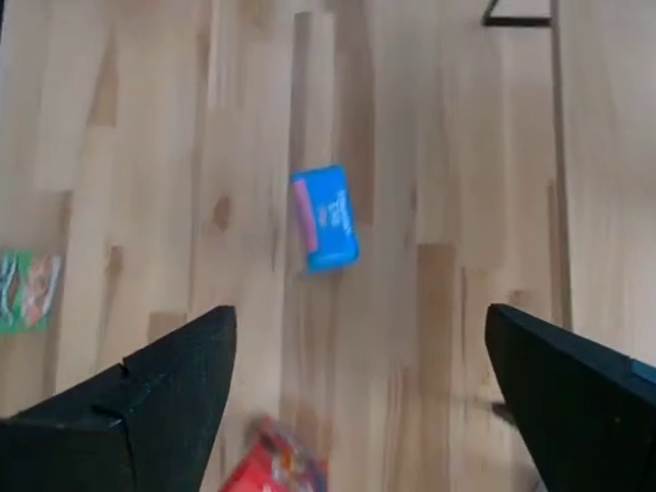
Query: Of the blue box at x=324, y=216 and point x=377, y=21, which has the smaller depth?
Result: The closer one is the blue box at x=324, y=216.
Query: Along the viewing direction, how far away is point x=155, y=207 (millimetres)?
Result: The camera is 451 millimetres from point x=155, y=207.
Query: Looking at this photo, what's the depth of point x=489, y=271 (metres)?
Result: I'd say 0.445 metres.
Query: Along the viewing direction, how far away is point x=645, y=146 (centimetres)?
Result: 30.7 centimetres from the camera.
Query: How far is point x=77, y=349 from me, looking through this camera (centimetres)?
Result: Point x=77, y=349 sits about 43.4 centimetres away.
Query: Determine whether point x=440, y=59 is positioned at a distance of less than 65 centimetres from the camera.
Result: yes
